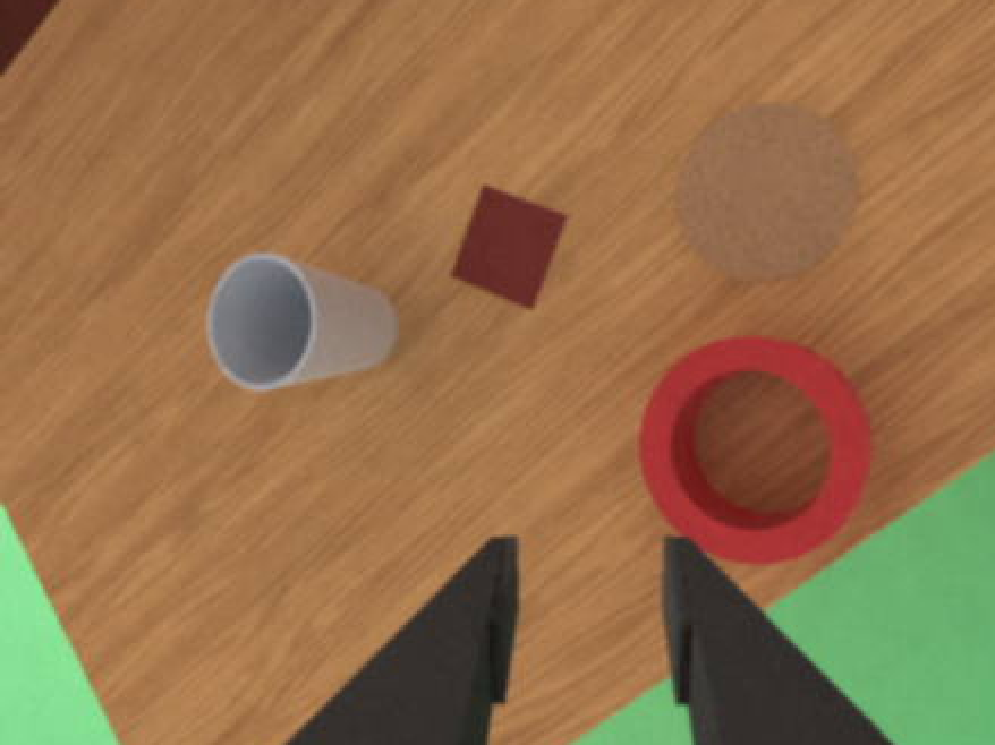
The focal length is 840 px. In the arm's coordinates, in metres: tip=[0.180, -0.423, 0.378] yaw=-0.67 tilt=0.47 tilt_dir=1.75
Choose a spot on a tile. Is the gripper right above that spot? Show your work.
Tile: pixel (508, 247)
Spot straight below the gripper: (816, 424)
Gap right in the picture ≈ -0.176 m
Gap up in the picture ≈ 0.099 m
Picture right, in the arm's axes = (cos(yaw), sin(yaw)) = (cos(-0.67), sin(-0.67)) = (0.784, -0.621)
Picture up, in the arm's axes = (-sin(yaw), cos(yaw)) = (0.621, 0.784)
Move = gap right × picture right + gap up × picture up = -0.176 × (0.784, -0.621) + 0.099 × (0.621, 0.784) = (-0.077, 0.187) m
Goal = tip + move = (0.180, -0.423) + (-0.077, 0.187) = (0.103, -0.236) m
Distance to move = √((-0.077)² + 0.187²) = 0.202 m
Lined up (within 0.02 m)? 0.202 ≥ 0.02, so no
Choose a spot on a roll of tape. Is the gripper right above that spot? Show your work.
Roll of tape: pixel (703, 501)
Spot straight below the gripper: (816, 424)
Gap right in the picture ≈ -0.051 m
Gap up in the picture ≈ -0.038 m
Picture right, in the arm's axes = (cos(yaw), sin(yaw)) = (cos(-0.67), sin(-0.67)) = (0.784, -0.621)
Picture up, in the arm's axes = (-sin(yaw), cos(yaw)) = (0.621, 0.784)
Move = gap right × picture right + gap up × picture up = -0.051 × (0.784, -0.621) + (-0.038) × (0.621, 0.784) = (-0.064, 0.002) m
Goal = tip + move = (0.180, -0.423) + (-0.064, 0.002) = (0.116, -0.421) m
Distance to move = √((-0.064)² + 0.002²) = 0.064 m
Lined up (within 0.02 m)? 0.064 ≥ 0.02, so no
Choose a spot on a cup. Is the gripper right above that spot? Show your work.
Cup: pixel (277, 322)
Spot straight below the gripper: (816, 424)
Gap right in the picture ≈ -0.310 m
Gap up in the picture ≈ 0.054 m
Picture right, in the arm's axes = (cos(yaw), sin(yaw)) = (cos(-0.67), sin(-0.67)) = (0.784, -0.621)
Picture up, in the arm's axes = (-sin(yaw), cos(yaw)) = (0.621, 0.784)
Move = gap right × picture right + gap up × picture up = -0.310 × (0.784, -0.621) + 0.054 × (0.621, 0.784) = (-0.210, 0.235) m
Goal = tip + move = (0.180, -0.423) + (-0.210, 0.235) = (-0.030, -0.188) m
Distance to move = √((-0.210)² + 0.235²) = 0.315 m
Lined up (within 0.02 m)? 0.315 ≥ 0.02, so no
